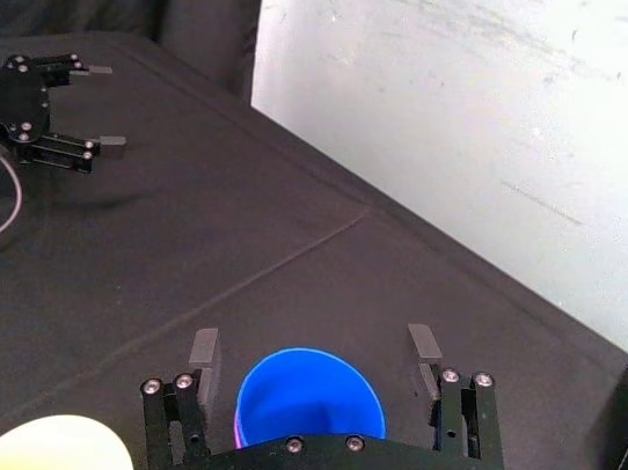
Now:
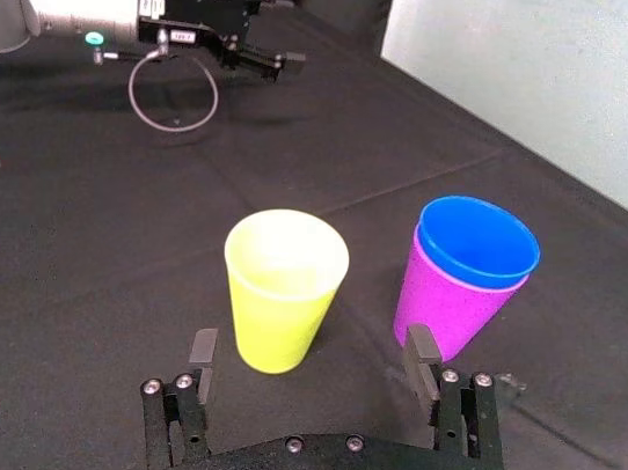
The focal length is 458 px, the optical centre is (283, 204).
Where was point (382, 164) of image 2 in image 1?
[239, 247]
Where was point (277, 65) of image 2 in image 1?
[87, 154]
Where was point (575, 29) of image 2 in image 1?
[435, 63]
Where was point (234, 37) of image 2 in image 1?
[25, 126]
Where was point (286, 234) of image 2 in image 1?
[60, 447]
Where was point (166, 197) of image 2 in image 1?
out of view
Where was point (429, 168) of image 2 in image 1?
[293, 244]
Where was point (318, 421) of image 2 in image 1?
out of view
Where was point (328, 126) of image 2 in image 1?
[177, 202]
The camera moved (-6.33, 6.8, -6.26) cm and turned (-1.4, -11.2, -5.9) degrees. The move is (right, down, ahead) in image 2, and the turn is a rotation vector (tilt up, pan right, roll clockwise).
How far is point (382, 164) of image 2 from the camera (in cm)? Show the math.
Match in image 1: (239, 247)
Lens distortion: small
Without the rotation = (239, 247) rotated by (1.4, 11.2, 5.9) degrees = (325, 236)
Disparity in y = 236 - 164 = 72 px
Pixels from centre = 236 - 204 = 32 px
Depth = (focal length × move down - pixels from centre × move ahead) / disparity = (458 × 6.8 - 32 × (-6.26)) / 72 = (3114.4 - (-200.32)) / 72 = 3314.72 / 72 = 46.0 cm
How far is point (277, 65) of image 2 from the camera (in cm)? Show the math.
Match in image 1: (87, 154)
Lens distortion: small
Without the rotation = (87, 154) rotated by (1.4, 11.2, 5.9) degrees = (192, 132)
Disparity in x = 192 - 277 = -85 px
Pixels from centre = 192 - 283 = -91 px
Depth = (focal length × move right - pixels from centre × move ahead) / disparity = (458 × (-6.33) - (-91) × (-6.26)) / (-85) = (-2899.14 - 569.66) / (-85) = -3468.8 / (-85) = 40.8 cm
